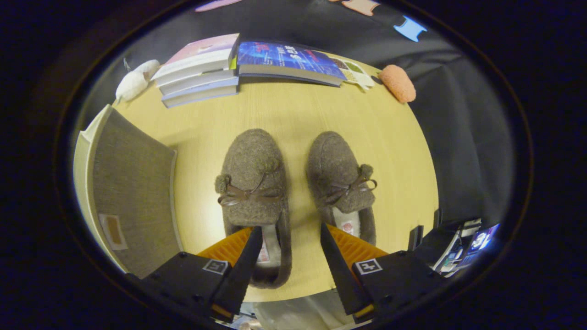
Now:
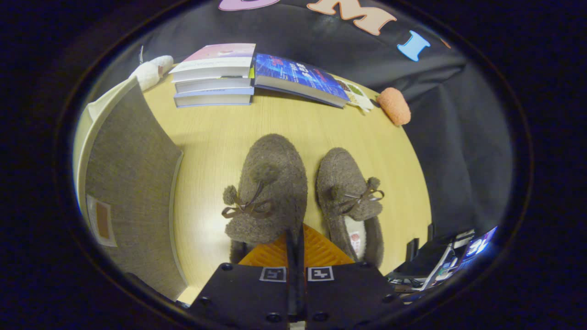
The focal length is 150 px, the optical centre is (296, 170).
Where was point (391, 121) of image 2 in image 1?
[395, 98]
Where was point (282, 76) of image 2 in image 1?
[266, 62]
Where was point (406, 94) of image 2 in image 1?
[410, 71]
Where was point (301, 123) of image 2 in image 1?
[291, 106]
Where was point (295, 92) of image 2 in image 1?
[283, 76]
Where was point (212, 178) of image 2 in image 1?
[205, 172]
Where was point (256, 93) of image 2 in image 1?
[242, 82]
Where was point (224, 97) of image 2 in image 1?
[209, 91]
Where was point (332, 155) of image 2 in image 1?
[321, 140]
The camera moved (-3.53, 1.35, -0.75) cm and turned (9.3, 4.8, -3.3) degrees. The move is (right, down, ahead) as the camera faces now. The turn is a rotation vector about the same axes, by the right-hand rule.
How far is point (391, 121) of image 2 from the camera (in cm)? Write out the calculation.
Same point in image 1: (395, 98)
Lens distortion: too large to triangulate
Estimated depth ≈ 49.6 cm
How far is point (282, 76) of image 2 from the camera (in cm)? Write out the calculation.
Same point in image 1: (266, 62)
Lens distortion: too large to triangulate
Estimated depth ≈ 25.6 cm
